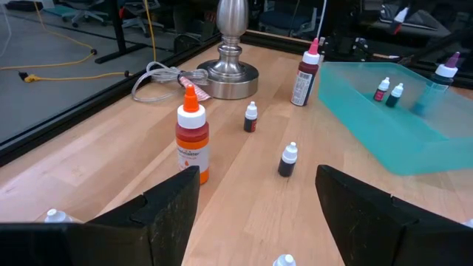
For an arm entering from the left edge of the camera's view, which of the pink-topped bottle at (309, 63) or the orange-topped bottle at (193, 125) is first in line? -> The orange-topped bottle.
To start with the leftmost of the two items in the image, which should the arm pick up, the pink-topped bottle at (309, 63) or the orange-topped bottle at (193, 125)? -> The orange-topped bottle.
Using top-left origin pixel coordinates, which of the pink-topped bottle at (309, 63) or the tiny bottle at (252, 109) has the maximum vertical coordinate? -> The tiny bottle.
